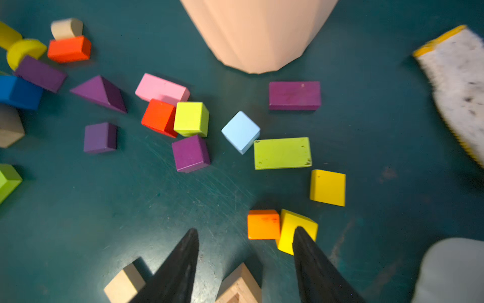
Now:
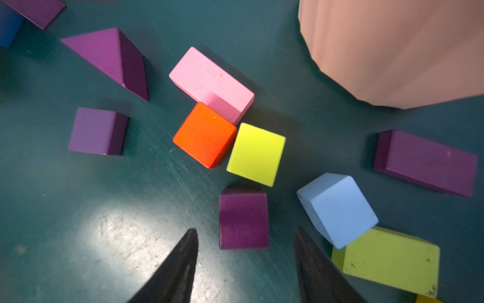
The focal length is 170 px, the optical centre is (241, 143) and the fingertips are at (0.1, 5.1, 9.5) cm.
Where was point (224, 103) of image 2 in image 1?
[170, 98]
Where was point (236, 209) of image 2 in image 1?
[182, 147]
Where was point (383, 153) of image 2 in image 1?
[268, 98]
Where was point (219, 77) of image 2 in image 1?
[164, 85]
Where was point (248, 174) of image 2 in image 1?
[184, 127]
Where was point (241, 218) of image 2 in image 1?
[185, 151]
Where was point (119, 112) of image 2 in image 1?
[110, 123]
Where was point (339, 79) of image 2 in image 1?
[232, 65]
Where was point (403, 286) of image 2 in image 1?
[292, 165]
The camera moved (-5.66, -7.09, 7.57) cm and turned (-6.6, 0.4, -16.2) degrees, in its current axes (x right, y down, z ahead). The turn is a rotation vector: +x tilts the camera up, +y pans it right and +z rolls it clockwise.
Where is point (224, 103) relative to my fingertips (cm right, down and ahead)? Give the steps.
Same point in image 1: (170, 98)
Lens distortion: small
Corrected for the turn = (170, 98) rotated by (6.6, -0.4, 16.2) degrees = (184, 57)
Shift in y = 57 - 103 = -46 px
Pixels from centre = 57 - 143 = -86 px
Depth = (focal length · move down - pixels from centre · move ahead) / shift = (170 · (-7.09) - (-86) · 7.57) / (-46) = (-1205.3 - (-651.02)) / (-46) = -554.28 / (-46) = 12.0 cm
Right of the camera ≈ -1.2 cm
Down from the camera ≈ -2.6 cm
Offset = (right, down, depth) - fingertips = (-1.2, -2.6, 12.0) - (0.1, 5.1, 9.5) = (-1.3, -7.7, 2.5) cm
Would closing now pinch that exact spot? no
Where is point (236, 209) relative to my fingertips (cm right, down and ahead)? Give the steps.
Same point in image 1: (182, 147)
Lens distortion: small
Corrected for the turn = (182, 147) rotated by (6.6, -0.4, 16.2) degrees = (184, 111)
Shift in y = 111 - 209 = -98 px
Pixels from centre = 111 - 143 = -32 px
Depth = (focal length · move down - pixels from centre · move ahead) / shift = (170 · (-7.09) - (-32) · 7.57) / (-98) = (-1205.3 - (-242.24)) / (-98) = -963.06 / (-98) = 9.8 cm
Right of the camera ≈ -0.3 cm
Down from the camera ≈ 3.6 cm
Offset = (right, down, depth) - fingertips = (-0.3, 3.6, 9.8) - (0.1, 5.1, 9.5) = (-0.4, -1.5, 0.3) cm
Would closing now pinch that exact spot? maybe
